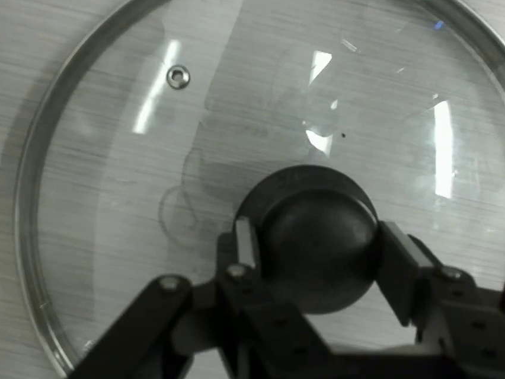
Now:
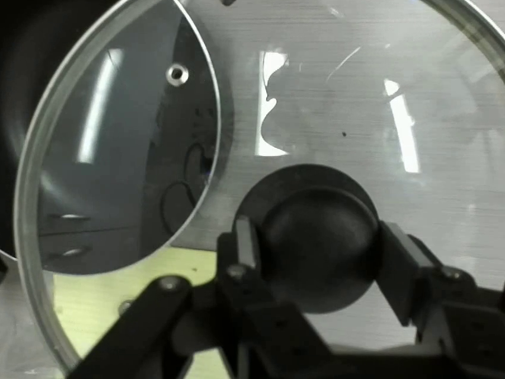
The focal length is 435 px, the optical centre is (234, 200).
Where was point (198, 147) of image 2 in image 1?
moved
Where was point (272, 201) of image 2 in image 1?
moved
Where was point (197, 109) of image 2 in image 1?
moved
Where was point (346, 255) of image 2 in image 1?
moved
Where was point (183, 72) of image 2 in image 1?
moved
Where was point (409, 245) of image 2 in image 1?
on the gripper
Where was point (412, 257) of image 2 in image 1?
on the gripper
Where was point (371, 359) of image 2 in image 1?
on the gripper
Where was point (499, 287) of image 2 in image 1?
on the gripper
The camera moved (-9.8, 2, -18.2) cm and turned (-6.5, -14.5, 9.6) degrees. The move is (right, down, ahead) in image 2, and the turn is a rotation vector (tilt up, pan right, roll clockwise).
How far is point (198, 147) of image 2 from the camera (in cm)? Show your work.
Same point in image 1: it moved, so can't triangulate
Depth by eye ≈ 21.0 cm
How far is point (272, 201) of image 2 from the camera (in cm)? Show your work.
Same point in image 1: it moved, so can't triangulate
Depth by eye ≈ 16.6 cm
